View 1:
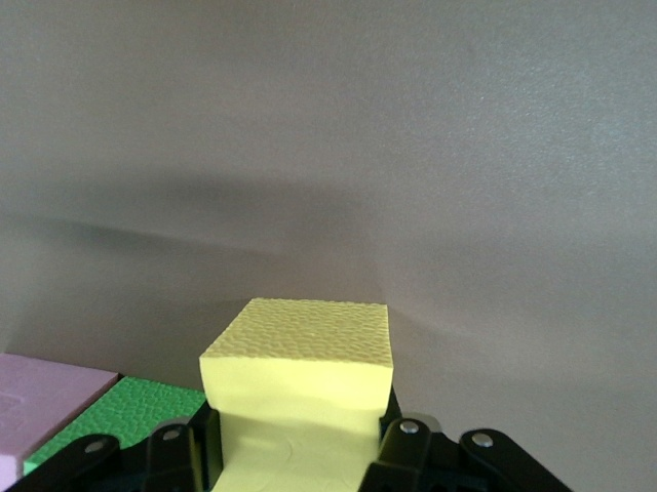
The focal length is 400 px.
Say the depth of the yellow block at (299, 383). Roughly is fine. 12 cm
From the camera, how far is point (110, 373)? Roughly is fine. 20 cm
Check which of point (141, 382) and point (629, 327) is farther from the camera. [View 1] Point (141, 382)
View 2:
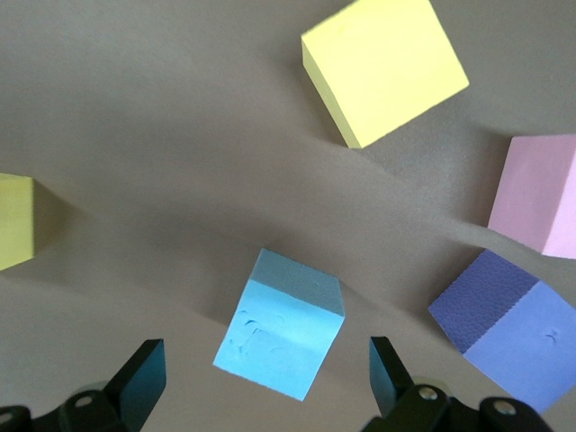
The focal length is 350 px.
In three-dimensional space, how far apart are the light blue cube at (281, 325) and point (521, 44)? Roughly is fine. 23 cm
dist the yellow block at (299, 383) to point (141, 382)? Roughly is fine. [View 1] 11 cm
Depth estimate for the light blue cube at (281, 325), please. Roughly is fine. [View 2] 20 cm
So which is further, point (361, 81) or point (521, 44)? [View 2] Point (521, 44)
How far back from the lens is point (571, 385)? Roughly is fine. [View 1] 17 cm
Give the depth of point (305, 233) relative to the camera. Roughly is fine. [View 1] 17 cm
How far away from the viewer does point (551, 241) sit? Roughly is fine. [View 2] 18 cm
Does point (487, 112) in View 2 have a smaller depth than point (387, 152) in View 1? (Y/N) N
